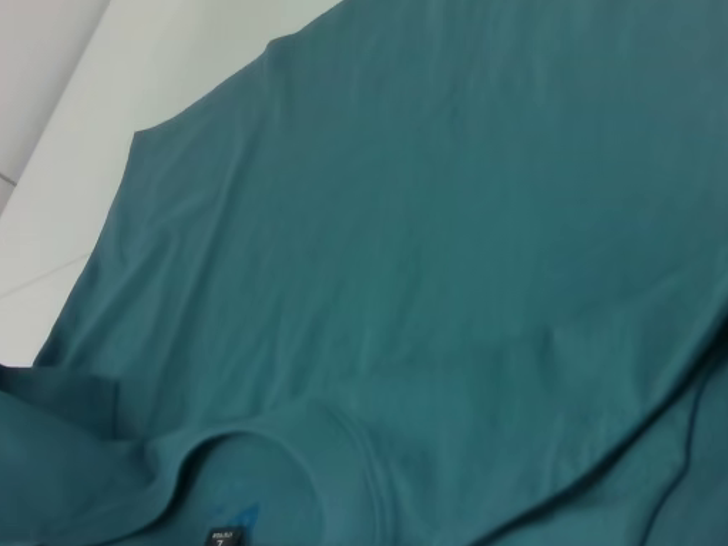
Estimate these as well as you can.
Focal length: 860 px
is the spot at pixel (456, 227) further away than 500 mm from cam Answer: No
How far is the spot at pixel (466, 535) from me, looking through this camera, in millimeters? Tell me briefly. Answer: About 279 mm from the camera.
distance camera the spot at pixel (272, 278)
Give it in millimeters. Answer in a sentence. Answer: The depth is 465 mm.
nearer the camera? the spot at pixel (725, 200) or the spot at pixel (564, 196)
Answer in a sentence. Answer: That's the spot at pixel (725, 200).
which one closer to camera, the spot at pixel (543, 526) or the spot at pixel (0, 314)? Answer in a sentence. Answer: It's the spot at pixel (543, 526).
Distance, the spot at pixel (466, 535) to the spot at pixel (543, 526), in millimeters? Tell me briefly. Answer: Somewhere around 32 mm.
